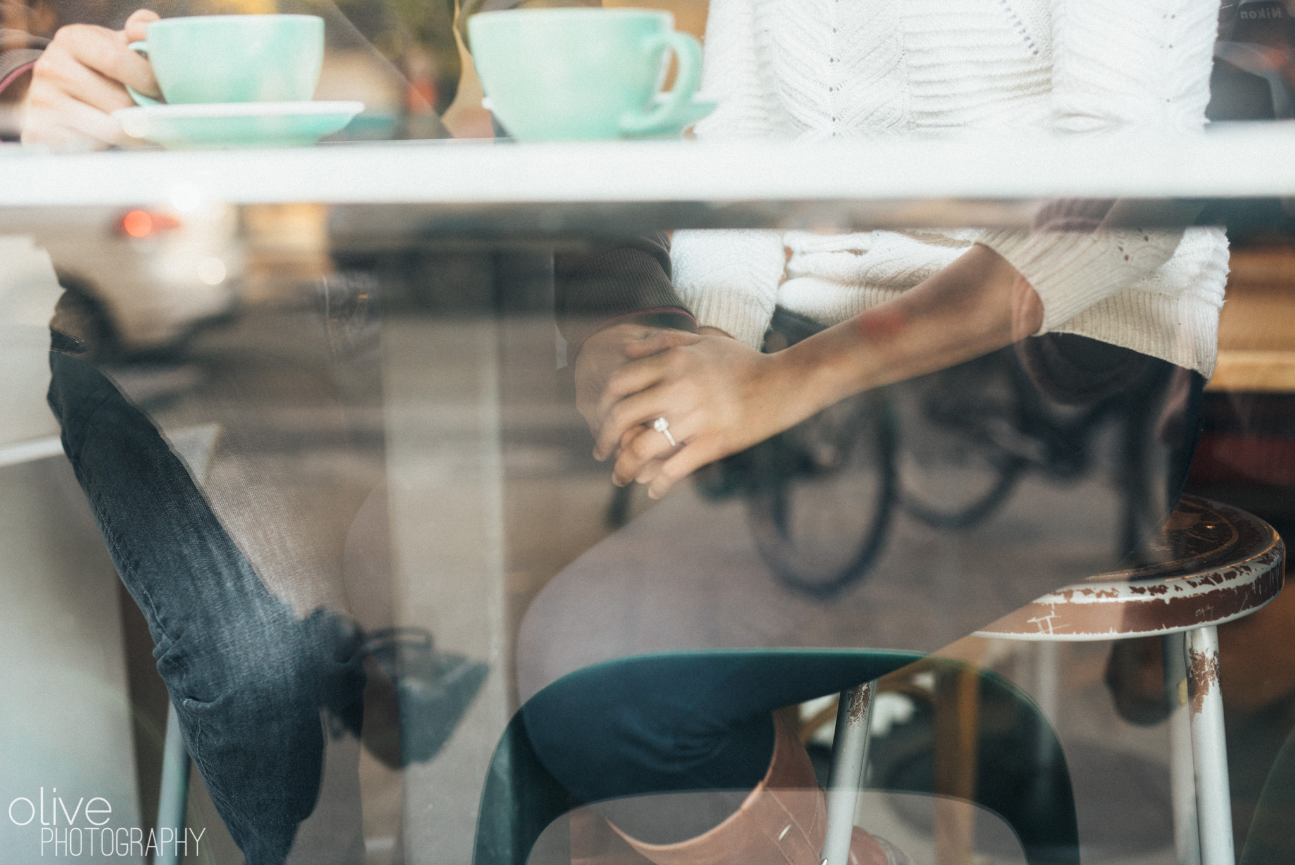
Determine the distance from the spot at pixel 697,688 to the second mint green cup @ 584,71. Around 48.4 centimeters.
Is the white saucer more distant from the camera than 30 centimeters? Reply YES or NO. YES
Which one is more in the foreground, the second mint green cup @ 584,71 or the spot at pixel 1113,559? Going with the second mint green cup @ 584,71.
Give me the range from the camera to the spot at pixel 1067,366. Somewhere near 80.6 centimeters.
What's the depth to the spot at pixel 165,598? 91.7 centimeters, roughly.
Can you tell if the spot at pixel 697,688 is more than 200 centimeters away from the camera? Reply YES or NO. NO
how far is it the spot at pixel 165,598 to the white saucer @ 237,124 ~49.5 centimeters
